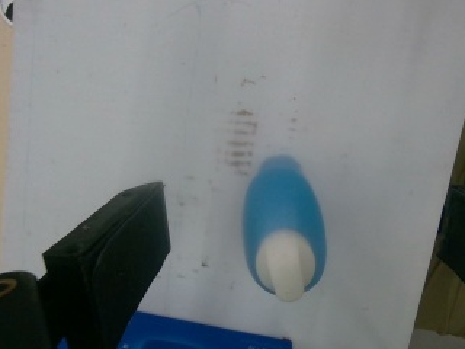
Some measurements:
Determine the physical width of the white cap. 34 millimeters
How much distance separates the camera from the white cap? 164 millimeters
